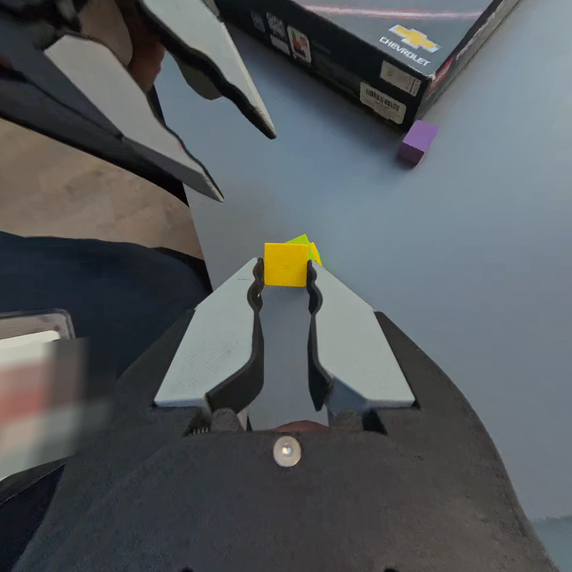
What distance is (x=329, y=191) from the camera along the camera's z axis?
0.921ft

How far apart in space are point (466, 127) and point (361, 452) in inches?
13.07

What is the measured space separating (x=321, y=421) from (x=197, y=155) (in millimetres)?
367

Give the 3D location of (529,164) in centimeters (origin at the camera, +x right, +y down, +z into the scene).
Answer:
(24.2, -12.0, 23.8)

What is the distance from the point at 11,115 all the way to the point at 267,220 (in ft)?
1.158

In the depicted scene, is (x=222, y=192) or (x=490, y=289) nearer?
(x=490, y=289)

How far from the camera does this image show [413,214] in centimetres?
26.1

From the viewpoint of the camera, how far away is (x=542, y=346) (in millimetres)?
234

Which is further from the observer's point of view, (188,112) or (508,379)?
(188,112)

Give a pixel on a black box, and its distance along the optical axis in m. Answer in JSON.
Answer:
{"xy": [387, 46], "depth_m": 0.200}

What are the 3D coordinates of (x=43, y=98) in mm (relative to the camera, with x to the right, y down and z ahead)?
(-327, -254, 324)

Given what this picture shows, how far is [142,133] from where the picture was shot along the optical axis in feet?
0.441

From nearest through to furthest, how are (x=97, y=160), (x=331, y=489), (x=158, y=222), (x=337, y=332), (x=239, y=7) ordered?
(x=331, y=489) → (x=337, y=332) → (x=239, y=7) → (x=158, y=222) → (x=97, y=160)

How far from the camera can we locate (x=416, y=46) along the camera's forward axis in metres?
0.195

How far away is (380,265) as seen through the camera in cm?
26.7

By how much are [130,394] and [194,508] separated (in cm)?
3.5

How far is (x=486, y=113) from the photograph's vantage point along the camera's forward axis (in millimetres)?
247

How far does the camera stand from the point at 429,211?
0.257 meters

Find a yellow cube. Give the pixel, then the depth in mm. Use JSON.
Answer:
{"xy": [286, 264], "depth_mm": 137}

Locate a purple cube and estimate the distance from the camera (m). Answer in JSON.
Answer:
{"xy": [418, 144], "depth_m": 0.238}
